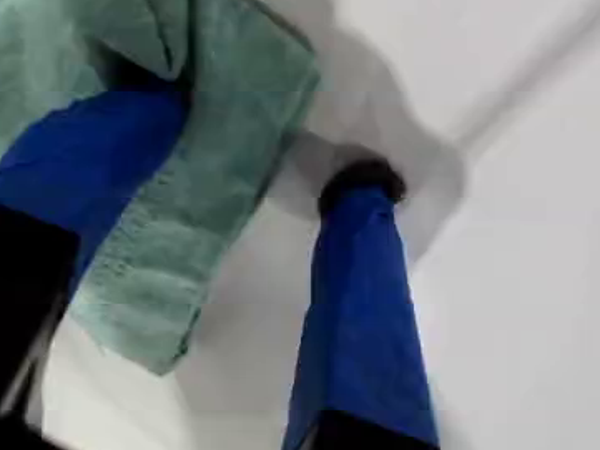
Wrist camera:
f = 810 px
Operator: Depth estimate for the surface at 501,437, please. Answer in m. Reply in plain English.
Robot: From the lens, the surface at 501,437 is about 0.242m away.
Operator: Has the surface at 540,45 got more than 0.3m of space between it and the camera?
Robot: No.
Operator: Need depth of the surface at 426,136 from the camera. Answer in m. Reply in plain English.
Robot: The estimated depth of the surface at 426,136 from the camera is 0.193m.
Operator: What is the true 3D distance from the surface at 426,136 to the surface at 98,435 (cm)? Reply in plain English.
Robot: Straight-line distance, the surface at 426,136 to the surface at 98,435: 19.0cm.
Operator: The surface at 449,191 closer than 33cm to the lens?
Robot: Yes.
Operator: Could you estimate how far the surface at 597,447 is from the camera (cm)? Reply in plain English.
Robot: The z-distance from the camera to the surface at 597,447 is 23.3cm.
